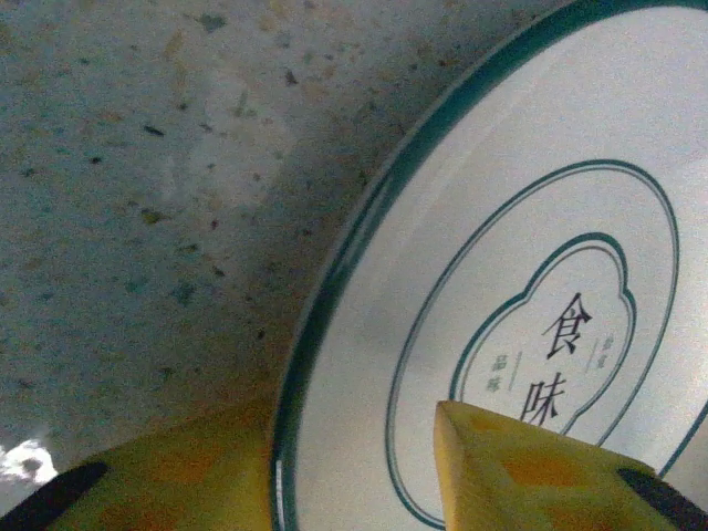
**How far does the camera sit from the surface at [164, 496]?
a: 6 mm
b: 27 mm
c: 12 mm
d: 57 mm**
d

**How far does the camera sit from the surface at [239, 157]?
a: 71 mm
b: 38 mm
c: 11 mm
d: 20 mm**
a

**How far does the camera sit from the surface at [562, 278]?
a: 115 mm
b: 57 mm**
a

**How far does the camera sit from the surface at [347, 204]?
a: 59 mm
b: 83 mm
c: 41 mm**
b

